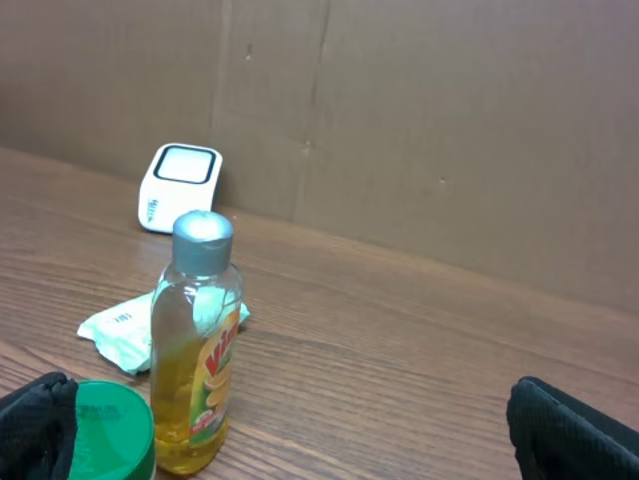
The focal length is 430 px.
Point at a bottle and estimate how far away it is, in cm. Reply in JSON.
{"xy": [201, 284], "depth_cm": 22.5}
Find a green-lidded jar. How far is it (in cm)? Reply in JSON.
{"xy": [115, 447], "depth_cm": 18.9}
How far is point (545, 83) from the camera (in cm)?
50.7
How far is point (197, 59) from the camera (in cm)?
61.3
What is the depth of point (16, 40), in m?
0.69
